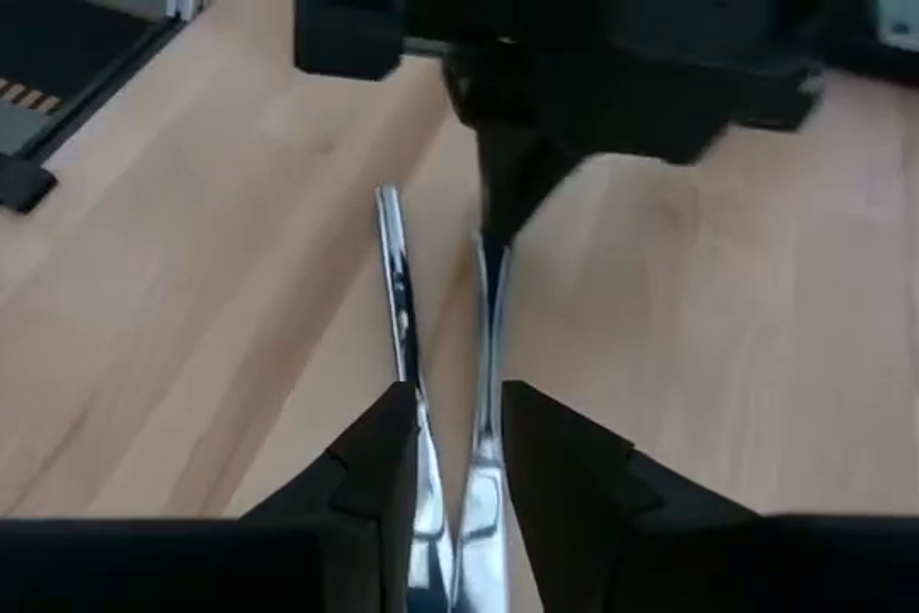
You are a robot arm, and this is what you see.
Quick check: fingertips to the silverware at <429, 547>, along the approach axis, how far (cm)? 5.5 cm.
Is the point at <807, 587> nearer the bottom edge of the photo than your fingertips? Yes.
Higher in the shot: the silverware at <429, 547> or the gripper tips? The gripper tips.
